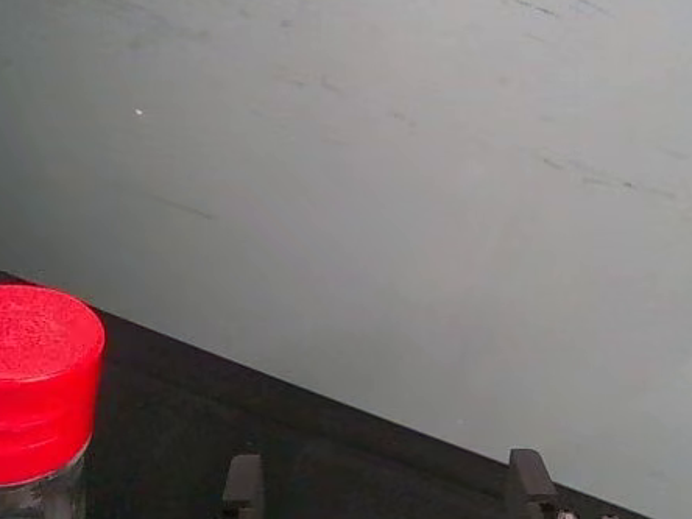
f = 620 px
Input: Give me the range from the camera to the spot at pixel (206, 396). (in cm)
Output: I'd say 35.8 cm.
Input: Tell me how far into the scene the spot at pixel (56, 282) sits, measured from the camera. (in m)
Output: It's roughly 0.762 m from the lens.
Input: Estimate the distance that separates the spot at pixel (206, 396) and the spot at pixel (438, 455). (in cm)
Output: Estimated: 14.2 cm.
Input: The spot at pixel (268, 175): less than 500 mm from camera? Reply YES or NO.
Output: NO
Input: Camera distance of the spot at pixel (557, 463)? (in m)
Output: 0.734 m or so.
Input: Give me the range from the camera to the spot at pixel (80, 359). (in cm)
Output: Approximately 10.4 cm.
